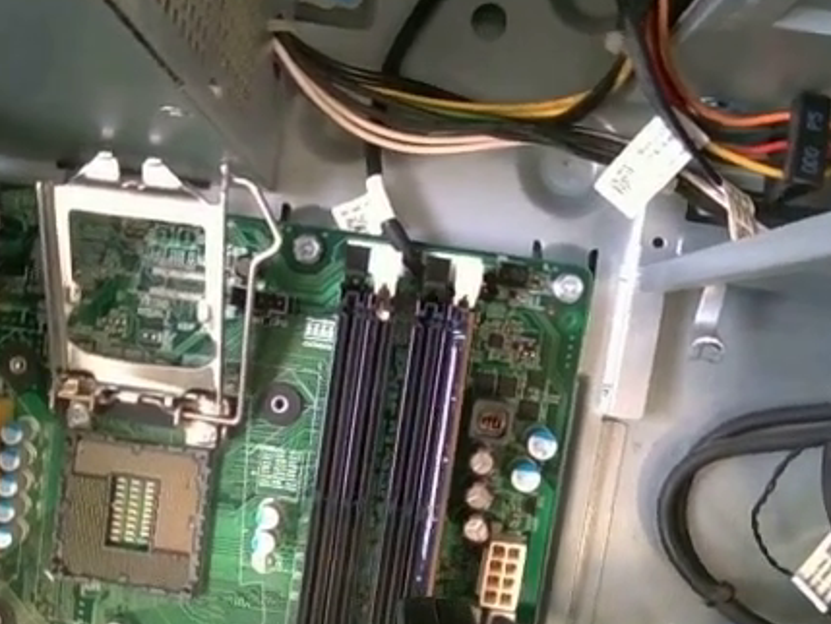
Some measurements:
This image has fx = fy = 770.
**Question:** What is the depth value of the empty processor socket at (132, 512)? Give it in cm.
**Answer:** ~21.7 cm

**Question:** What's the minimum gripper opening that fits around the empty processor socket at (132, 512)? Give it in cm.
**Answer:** ~4.0 cm

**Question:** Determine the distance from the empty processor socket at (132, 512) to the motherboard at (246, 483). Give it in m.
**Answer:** ~0.034 m

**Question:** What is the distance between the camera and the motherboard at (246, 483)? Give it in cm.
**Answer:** ~21.6 cm

